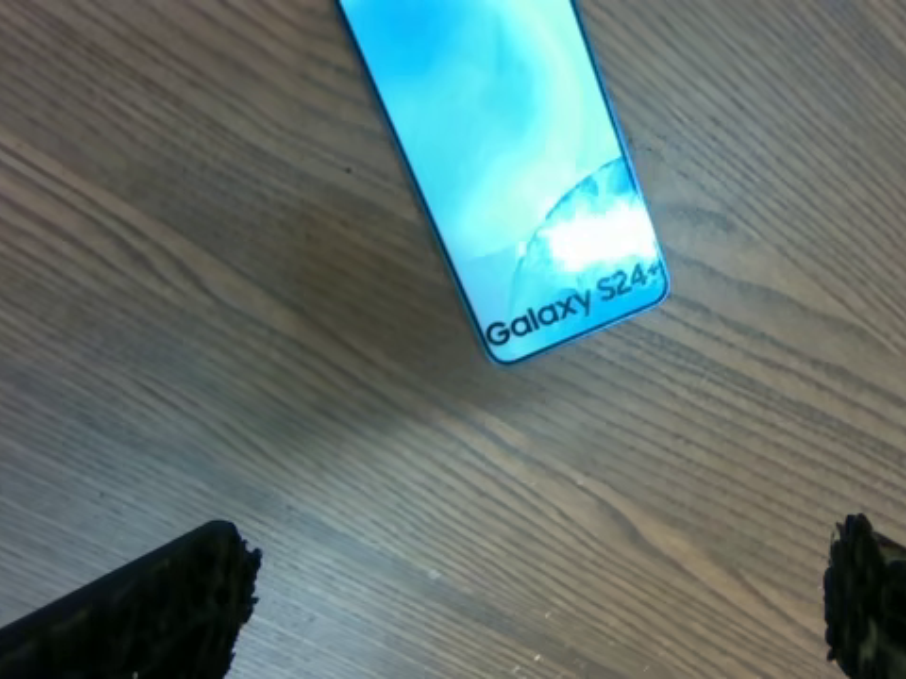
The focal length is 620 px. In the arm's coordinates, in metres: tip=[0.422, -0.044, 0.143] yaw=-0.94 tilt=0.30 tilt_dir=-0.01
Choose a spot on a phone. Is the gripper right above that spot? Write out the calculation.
Phone: pixel (480, 65)
Where the gripper would land: (475, 345)
Error right in the picture ~ 0.002 m
Error up in the picture ~ 0.100 m
Picture right, in the arm's axes = (cos(yaw), sin(yaw)) = (cos(-0.94), sin(-0.94)) = (0.590, -0.808)
Picture up, in the arm's axes = (-sin(yaw), cos(yaw)) = (0.808, 0.590)
Move = error right * picture right + error up * picture up = 0.002 * (0.590, -0.808) + 0.100 * (0.808, 0.590) = (0.082, 0.057) m
New position = tip + move = (0.422, -0.044) + (0.082, 0.057) = (0.504, 0.013) m
Length of the move = sqrt(0.082**2 + 0.057**2) = 0.100 m
Lined up (within 0.02 m)? 0.100 >= 0.02, so no
